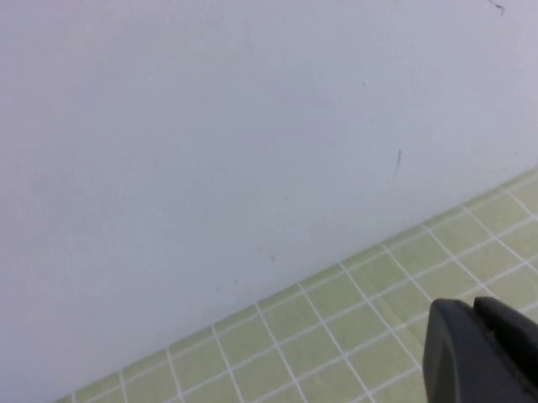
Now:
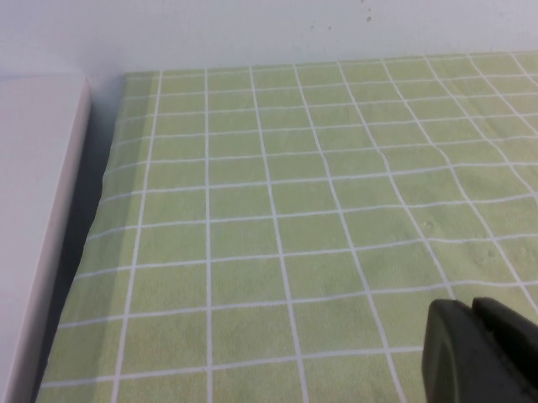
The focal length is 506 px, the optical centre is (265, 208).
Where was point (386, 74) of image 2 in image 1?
[305, 316]
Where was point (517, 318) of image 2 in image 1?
on the gripper
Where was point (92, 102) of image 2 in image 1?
out of view
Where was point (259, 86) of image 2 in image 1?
[182, 387]
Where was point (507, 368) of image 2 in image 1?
on the gripper
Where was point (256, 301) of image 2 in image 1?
out of view
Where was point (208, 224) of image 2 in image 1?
out of view
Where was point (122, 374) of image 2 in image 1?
out of view
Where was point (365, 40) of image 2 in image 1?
[272, 283]
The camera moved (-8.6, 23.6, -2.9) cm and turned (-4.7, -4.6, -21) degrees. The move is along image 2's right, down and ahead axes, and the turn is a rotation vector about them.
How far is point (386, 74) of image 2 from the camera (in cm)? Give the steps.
In image 1: (305, 316)
Lens distortion: small
Without the rotation = (305, 316) rotated by (4.7, 4.6, 21) degrees = (311, 289)
Shift in y = 289 - 74 = 215 px
Pixels from centre = 289 - 208 = 81 px
Depth = (focal length * move down - pixels from centre * move ahead) / shift = (506 * 23.6 - 81 * (-2.9)) / 215 = (11941.6 - (-234.9)) / 215 = 12176.5 / 215 = 56.6 cm
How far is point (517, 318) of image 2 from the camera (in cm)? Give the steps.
In image 1: it moves with the camera, so can't triangulate
Depth: about 9.9 cm
